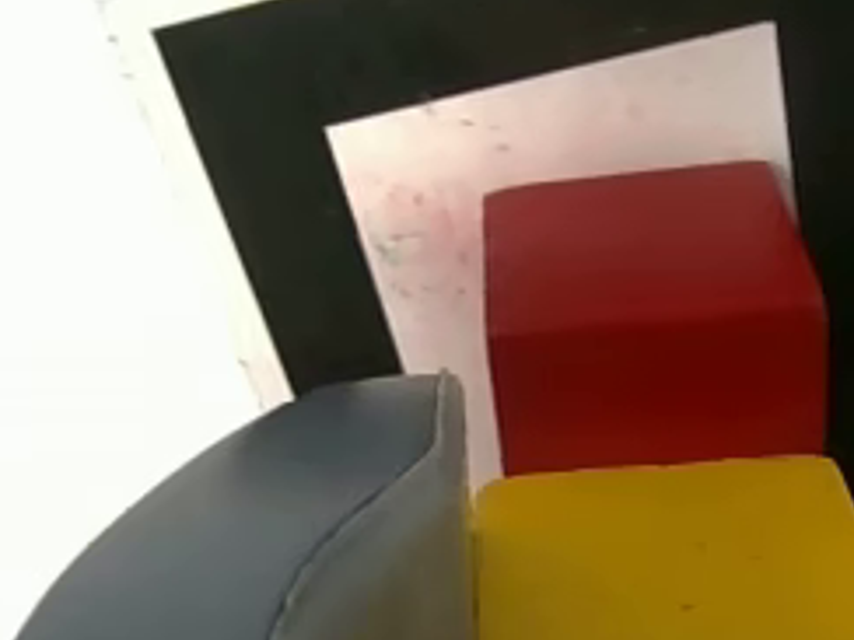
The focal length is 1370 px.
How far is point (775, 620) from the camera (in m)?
0.13
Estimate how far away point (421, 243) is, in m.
0.20
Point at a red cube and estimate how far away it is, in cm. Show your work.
Position in the image: (656, 302)
Endpoints: (486, 329), (825, 305)
Apparent size = √((825 − 486)² + (329 − 305)²) = 340 px
Real size ≈ 4.0 cm
Distance from the camera = focal length × real size ÷ apparent size = 1370 × 4.0 ÷ 340 = 16.1 cm
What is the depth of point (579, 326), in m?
0.16
